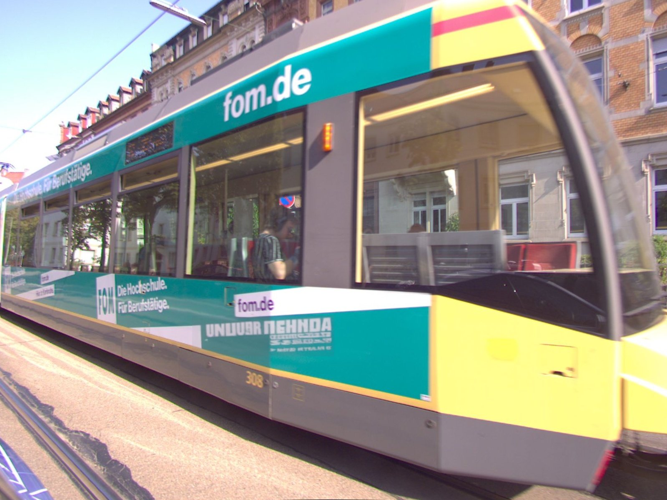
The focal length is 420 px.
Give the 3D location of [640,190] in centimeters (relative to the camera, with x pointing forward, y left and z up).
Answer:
(359, -266, 50)

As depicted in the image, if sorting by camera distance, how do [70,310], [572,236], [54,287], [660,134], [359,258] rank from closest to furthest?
1. [572,236]
2. [359,258]
3. [660,134]
4. [70,310]
5. [54,287]

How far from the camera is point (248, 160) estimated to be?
3.37 m

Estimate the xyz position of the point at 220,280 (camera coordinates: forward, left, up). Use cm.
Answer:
(404, 110, -28)

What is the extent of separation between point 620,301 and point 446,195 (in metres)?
0.94

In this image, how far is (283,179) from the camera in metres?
6.35

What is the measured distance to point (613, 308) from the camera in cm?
205

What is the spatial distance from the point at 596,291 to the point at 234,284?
2535 millimetres

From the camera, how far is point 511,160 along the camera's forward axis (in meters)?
4.36

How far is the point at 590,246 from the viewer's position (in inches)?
79.8

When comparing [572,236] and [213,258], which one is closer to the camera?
[572,236]

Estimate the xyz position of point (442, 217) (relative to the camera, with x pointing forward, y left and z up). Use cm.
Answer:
(229, -60, 18)

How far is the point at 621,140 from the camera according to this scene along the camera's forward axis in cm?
362

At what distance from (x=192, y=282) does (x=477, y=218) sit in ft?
9.11

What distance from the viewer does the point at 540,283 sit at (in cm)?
220

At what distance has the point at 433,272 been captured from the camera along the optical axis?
2.31 meters

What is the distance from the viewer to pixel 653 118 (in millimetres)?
3122

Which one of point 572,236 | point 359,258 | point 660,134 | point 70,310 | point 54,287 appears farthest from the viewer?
point 54,287

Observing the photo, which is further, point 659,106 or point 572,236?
point 659,106

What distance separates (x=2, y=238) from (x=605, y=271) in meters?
11.8

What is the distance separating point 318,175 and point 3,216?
846cm

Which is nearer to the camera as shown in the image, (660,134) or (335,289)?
(660,134)

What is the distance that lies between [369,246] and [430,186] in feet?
1.64
